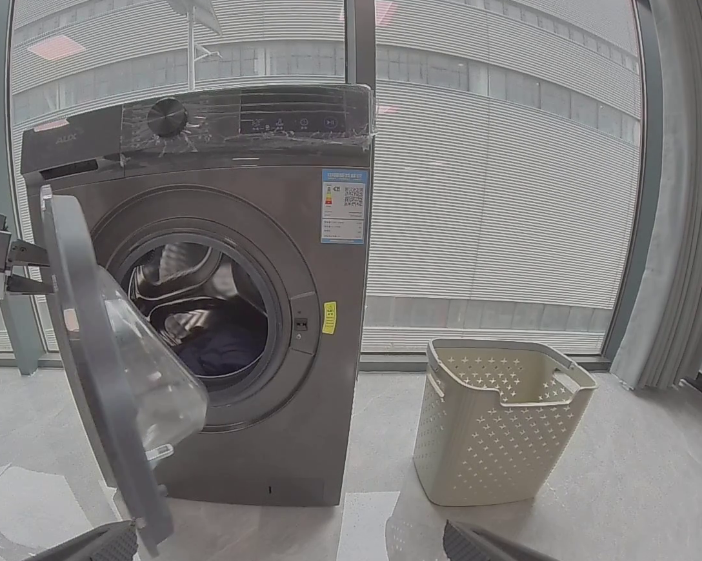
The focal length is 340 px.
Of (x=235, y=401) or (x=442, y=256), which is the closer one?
(x=235, y=401)

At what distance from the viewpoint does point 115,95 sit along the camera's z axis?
1.026m

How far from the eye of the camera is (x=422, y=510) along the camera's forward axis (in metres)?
0.682

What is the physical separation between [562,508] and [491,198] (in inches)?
42.19

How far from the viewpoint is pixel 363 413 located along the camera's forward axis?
106.9cm

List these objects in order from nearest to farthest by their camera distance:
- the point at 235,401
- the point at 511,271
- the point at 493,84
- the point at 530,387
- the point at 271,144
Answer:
1. the point at 271,144
2. the point at 235,401
3. the point at 530,387
4. the point at 493,84
5. the point at 511,271

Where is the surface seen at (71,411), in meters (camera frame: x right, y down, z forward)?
(-0.979, 0.425, 0.855)

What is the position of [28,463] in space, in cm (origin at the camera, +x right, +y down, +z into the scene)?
(-91.7, 48.9, 57.5)

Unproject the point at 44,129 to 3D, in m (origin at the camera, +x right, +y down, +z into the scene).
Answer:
(-0.480, -0.286, 0.401)

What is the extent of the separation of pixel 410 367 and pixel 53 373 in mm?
1611

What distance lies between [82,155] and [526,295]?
159.1 cm

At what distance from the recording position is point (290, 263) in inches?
20.47

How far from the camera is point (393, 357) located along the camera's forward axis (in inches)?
55.67

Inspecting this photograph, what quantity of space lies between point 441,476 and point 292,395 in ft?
1.360

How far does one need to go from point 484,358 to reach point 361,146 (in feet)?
2.115

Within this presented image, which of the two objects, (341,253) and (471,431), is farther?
(471,431)

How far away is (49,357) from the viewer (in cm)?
112.8

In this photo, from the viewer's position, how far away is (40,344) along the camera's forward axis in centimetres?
112.8

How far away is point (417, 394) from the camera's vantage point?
122.0 centimetres

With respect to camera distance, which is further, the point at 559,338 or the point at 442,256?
the point at 559,338

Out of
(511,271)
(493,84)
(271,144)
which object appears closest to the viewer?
(271,144)

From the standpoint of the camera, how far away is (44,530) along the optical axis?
406mm

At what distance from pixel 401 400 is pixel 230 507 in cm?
72.5
